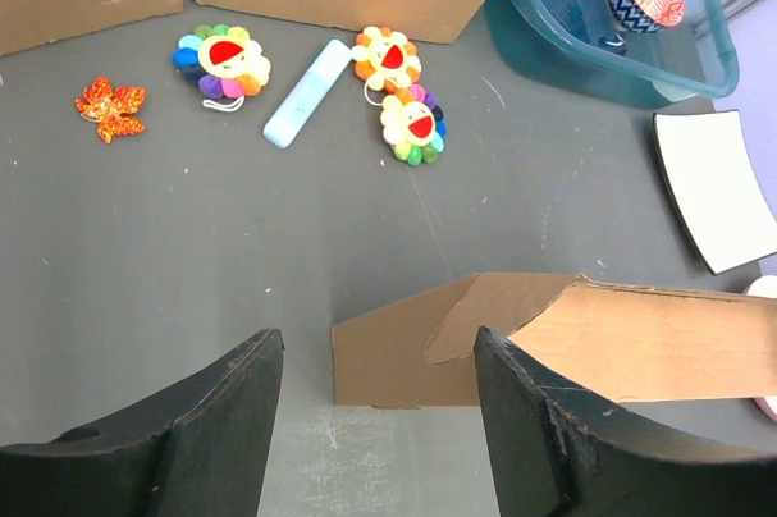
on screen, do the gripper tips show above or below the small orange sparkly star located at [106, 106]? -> Below.
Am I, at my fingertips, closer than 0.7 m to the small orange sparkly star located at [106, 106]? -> Yes.
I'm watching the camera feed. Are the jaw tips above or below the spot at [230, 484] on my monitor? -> Above.
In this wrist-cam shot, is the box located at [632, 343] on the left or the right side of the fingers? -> right
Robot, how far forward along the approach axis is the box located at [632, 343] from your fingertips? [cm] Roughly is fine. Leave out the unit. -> 6
